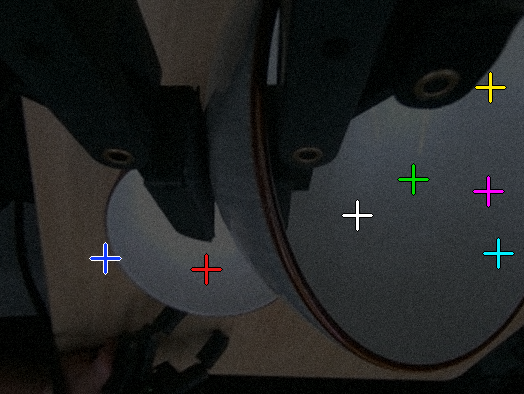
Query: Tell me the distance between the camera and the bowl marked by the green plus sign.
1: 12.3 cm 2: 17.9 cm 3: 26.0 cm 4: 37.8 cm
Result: 2: 17.9 cm
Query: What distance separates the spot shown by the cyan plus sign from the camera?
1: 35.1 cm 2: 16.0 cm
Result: 2: 16.0 cm
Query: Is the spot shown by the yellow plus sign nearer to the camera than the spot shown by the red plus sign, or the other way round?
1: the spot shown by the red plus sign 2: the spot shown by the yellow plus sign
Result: 2: the spot shown by the yellow plus sign
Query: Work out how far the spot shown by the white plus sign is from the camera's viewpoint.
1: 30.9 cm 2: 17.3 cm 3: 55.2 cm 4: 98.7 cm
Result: 2: 17.3 cm
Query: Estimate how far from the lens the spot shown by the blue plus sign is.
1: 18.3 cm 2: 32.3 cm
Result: 2: 32.3 cm
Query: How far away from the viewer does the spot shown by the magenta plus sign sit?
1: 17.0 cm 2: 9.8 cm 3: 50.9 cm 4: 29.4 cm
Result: 1: 17.0 cm
